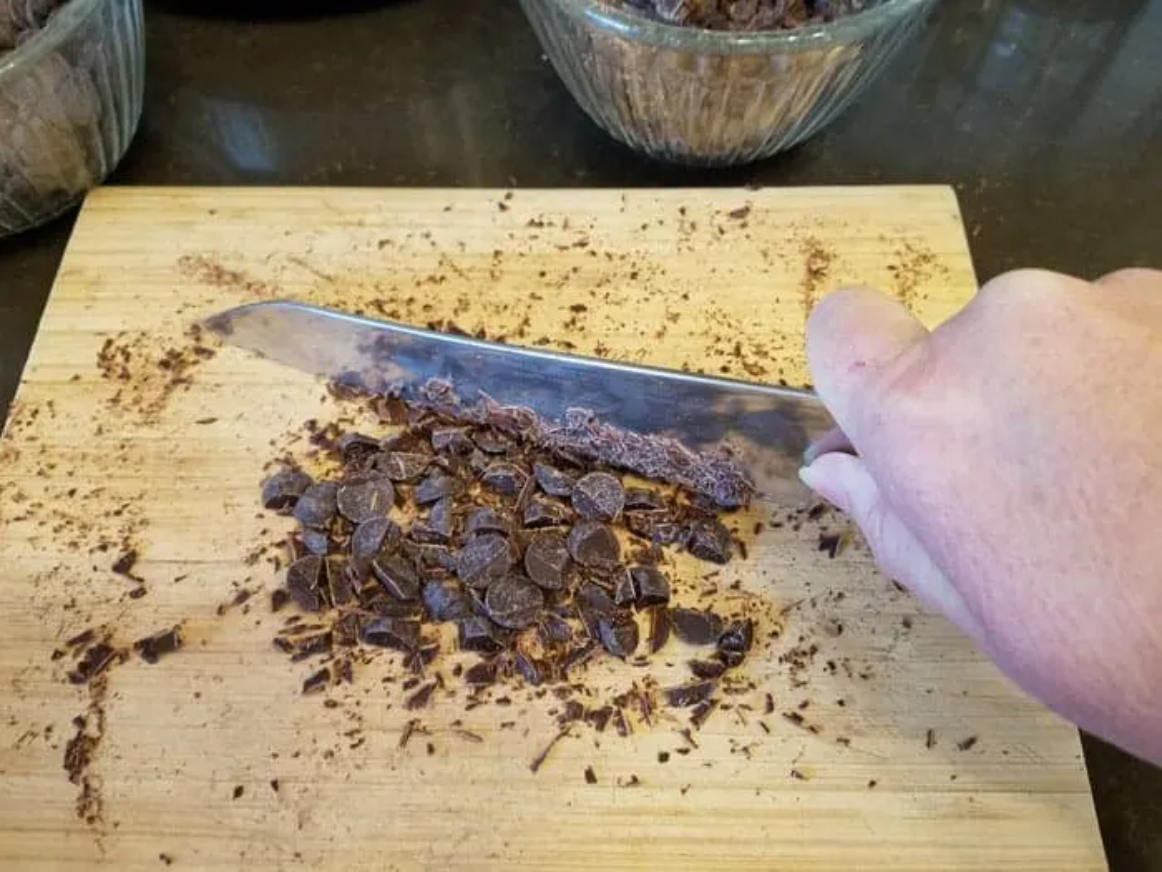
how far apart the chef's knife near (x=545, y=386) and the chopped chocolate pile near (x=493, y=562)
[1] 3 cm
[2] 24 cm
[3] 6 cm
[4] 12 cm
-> 3
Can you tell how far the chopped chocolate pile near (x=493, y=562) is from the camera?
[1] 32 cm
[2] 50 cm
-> 2
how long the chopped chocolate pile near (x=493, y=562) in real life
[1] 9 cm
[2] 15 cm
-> 2
